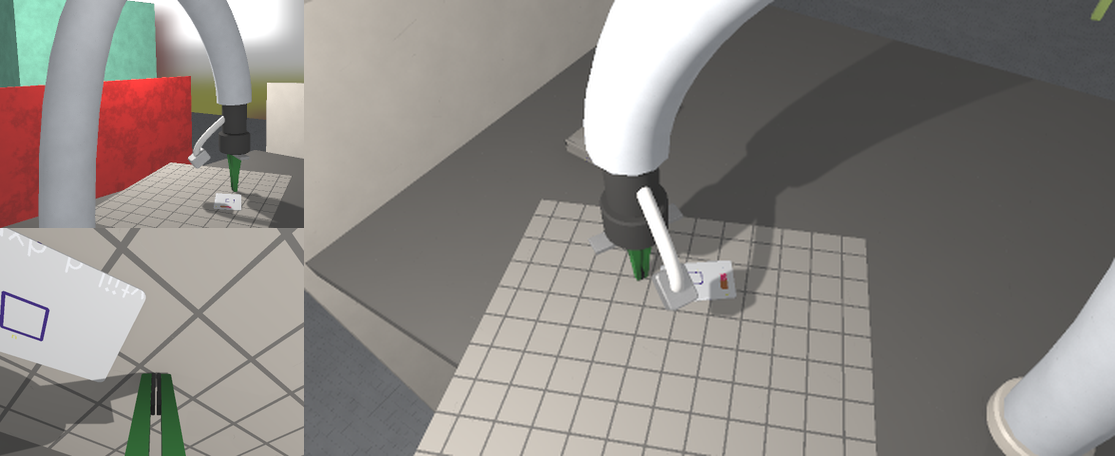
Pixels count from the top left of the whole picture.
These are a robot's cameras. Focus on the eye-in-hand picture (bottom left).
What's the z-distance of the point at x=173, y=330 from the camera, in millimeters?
86mm

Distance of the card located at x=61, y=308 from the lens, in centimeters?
7.9cm

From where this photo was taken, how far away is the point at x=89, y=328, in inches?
3.3in

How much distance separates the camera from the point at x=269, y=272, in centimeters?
7.2cm

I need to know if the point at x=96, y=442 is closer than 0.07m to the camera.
no

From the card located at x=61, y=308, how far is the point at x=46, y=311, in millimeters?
6mm

